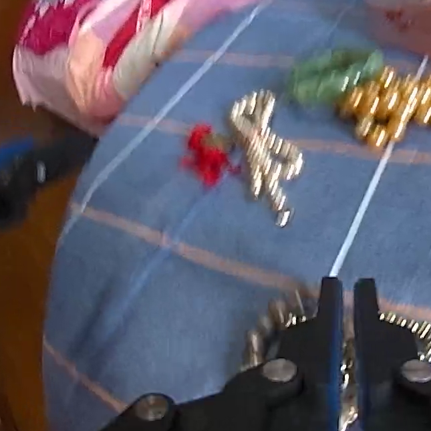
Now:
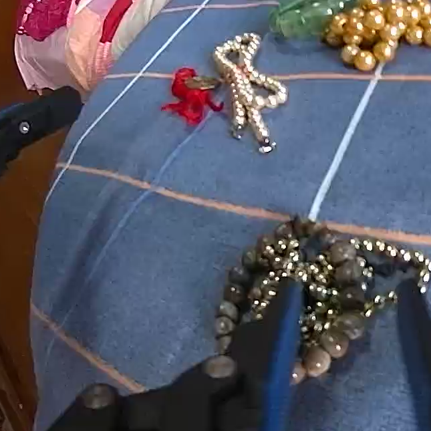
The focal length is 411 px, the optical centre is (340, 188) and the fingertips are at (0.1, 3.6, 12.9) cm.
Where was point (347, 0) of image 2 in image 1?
[362, 73]
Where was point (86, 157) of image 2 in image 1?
[102, 204]
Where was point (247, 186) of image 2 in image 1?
[266, 254]
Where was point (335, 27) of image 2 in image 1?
[351, 103]
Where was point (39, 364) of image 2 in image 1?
[54, 404]
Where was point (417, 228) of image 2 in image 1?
[424, 303]
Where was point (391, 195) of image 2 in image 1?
[401, 272]
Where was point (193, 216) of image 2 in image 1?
[213, 278]
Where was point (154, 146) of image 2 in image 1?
[172, 201]
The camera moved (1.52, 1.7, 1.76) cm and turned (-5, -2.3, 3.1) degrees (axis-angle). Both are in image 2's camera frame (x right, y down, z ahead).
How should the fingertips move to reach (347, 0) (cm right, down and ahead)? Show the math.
In image 1: (362, 73)
Lens distortion: too large to triangulate
Estimated depth ≈ 22.4 cm
Right of the camera ≈ 0.4 cm
Down from the camera ≈ -11.1 cm
Offset = (right, down, depth) - fingertips = (0.4, -11.1, 22.4) - (0.1, 3.6, 12.9) = (0.3, -14.7, 9.5) cm
Is that point where the fingertips would close? no
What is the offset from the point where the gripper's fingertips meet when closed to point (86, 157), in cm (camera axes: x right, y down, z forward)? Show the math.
In image 1: (102, 204)
Lens distortion: too large to triangulate
Estimated depth ≈ 22.5 cm
Right of the camera ≈ -16.2 cm
Down from the camera ≈ -2.0 cm
Offset = (right, down, depth) - fingertips = (-16.2, -2.0, 22.5) - (0.1, 3.6, 12.9) = (-16.3, -5.6, 9.6) cm
Is that point where the fingertips would close? no
